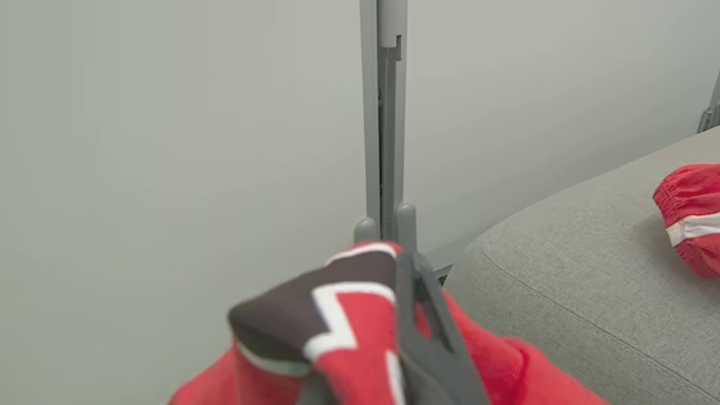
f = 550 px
(1) I need to know which of the spot at (127, 112) and the spot at (535, 135) is farther from the camera. Answer in a sentence.
Solution: The spot at (535, 135) is farther.
(2) Let me know the depth of the spot at (408, 387). Answer in a sentence.
Solution: It's roughly 71 mm from the lens.
(3) Give the depth of the spot at (635, 0) relative to the camera. Answer in a sentence.
Solution: It's roughly 1003 mm from the lens.
(4) Does the spot at (461, 77) fall at a range of less than 400 mm from the camera?
Solution: No
(5) Tell me how far into the scene the spot at (537, 214) sits, measured from the camera. Tell me briefly.
Solution: Roughly 600 mm from the viewpoint.
(6) how far is the spot at (461, 77) from the spot at (675, 356) in real life
Tell me briefly.
Solution: Straight line: 536 mm.
(7) How far off is the spot at (675, 356) from whoever took this picture? Tell me briefly.
Solution: Roughly 395 mm.
